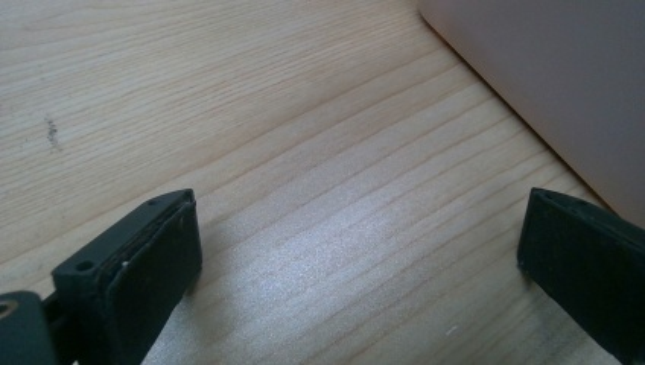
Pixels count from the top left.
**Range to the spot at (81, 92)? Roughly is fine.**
approx. 13 cm

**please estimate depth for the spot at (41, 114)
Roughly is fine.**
approx. 13 cm

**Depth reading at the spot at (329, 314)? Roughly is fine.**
approx. 10 cm

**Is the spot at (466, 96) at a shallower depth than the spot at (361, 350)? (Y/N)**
N

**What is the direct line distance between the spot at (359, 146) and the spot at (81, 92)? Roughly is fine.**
approx. 11 cm

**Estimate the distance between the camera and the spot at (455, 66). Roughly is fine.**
approx. 14 cm

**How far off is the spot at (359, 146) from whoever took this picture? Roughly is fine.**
approx. 12 cm

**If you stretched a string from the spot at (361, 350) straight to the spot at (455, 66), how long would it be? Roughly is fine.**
approx. 12 cm

